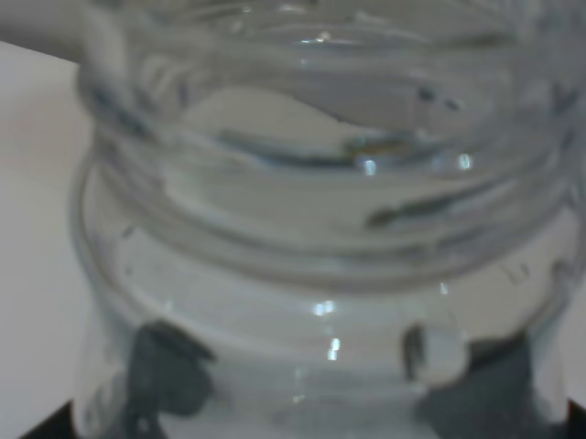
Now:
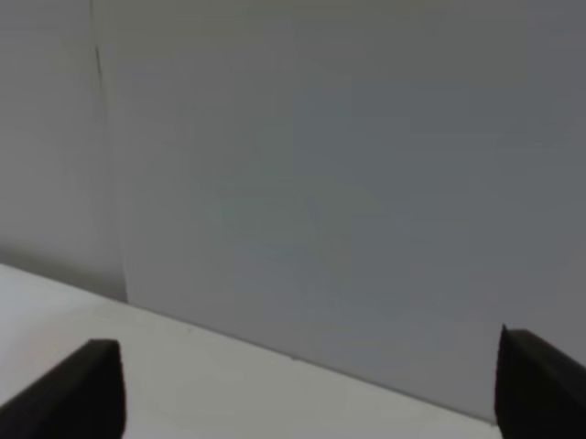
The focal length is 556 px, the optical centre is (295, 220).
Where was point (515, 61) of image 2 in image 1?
out of view
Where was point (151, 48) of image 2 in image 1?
out of view
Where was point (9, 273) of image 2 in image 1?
[4, 50]
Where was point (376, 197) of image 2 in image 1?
out of view
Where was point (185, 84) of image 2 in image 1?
out of view
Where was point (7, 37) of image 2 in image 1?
out of view
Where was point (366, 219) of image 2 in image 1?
out of view
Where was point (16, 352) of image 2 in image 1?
[13, 128]
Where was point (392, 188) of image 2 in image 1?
out of view
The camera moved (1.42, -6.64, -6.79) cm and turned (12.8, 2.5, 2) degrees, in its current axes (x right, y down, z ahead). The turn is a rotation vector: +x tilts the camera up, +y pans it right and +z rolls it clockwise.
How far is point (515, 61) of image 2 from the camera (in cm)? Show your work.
In image 1: out of view, so can't triangulate
Depth by eye ≈ 27.3 cm
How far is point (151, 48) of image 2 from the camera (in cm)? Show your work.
In image 1: out of view, so can't triangulate
Depth by eye ≈ 35.0 cm
